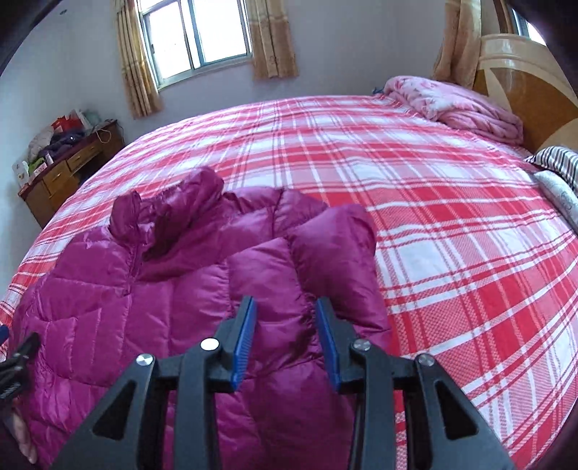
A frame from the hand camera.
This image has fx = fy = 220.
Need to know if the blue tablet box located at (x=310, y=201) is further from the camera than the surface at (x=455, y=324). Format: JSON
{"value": null}

what is distance between the surface at (x=243, y=415) and the surface at (x=419, y=130)
In cm, please. Format: JSON
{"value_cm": 63.5}

Compute the norm of the vector from the surface at (x=134, y=103) to the jacket located at (x=151, y=289). In cm, please. Format: JSON
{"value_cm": 222.6}

